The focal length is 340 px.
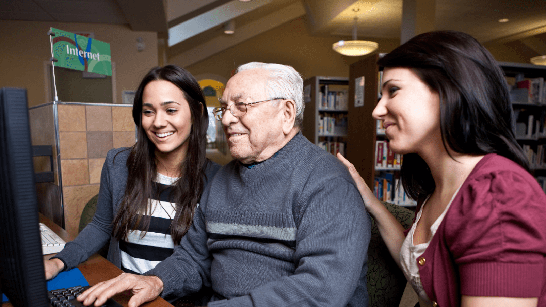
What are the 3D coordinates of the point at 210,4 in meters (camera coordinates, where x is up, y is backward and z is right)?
(2.30, -5.20, -0.96)

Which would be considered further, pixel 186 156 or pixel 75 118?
pixel 75 118

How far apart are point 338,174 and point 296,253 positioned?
0.82 ft

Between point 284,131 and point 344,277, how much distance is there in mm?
473

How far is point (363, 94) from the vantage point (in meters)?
3.68

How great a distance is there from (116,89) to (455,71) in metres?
5.72

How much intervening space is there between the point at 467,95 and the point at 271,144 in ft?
1.84

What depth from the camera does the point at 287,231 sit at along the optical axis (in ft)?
3.15

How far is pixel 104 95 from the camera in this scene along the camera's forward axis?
2.26 m

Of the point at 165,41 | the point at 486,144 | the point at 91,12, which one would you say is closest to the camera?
the point at 486,144

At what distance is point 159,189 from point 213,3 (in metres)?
4.57

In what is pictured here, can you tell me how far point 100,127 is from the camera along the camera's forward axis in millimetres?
1927

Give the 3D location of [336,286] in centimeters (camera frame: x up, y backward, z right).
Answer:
(-32, -82, 15)

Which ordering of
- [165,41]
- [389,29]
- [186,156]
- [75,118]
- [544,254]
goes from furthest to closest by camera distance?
[389,29]
[165,41]
[75,118]
[186,156]
[544,254]

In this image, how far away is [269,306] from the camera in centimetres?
83

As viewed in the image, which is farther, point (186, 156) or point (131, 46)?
point (131, 46)

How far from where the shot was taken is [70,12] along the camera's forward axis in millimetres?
4848

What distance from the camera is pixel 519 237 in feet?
1.98

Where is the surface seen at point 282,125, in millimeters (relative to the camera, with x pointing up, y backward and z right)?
(89, -1080, 31)

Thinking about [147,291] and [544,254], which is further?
[147,291]

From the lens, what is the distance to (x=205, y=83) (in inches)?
376

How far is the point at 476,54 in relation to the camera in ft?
2.42

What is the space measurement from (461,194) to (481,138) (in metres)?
0.13
